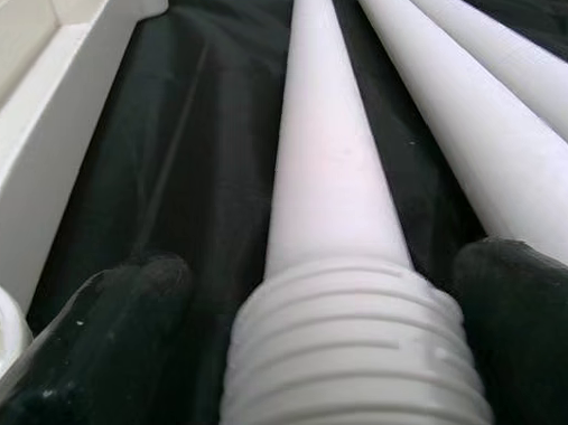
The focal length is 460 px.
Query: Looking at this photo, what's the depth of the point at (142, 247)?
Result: Roughly 14.4 cm
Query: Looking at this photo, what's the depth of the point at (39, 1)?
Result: Roughly 27.7 cm
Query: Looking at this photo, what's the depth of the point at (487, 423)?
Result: Roughly 6.7 cm
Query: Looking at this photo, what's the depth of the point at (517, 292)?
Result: Roughly 7.4 cm
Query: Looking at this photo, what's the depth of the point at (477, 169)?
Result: Roughly 14.5 cm
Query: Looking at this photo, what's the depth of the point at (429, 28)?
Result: Roughly 22.8 cm
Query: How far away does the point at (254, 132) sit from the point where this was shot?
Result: Roughly 19.9 cm
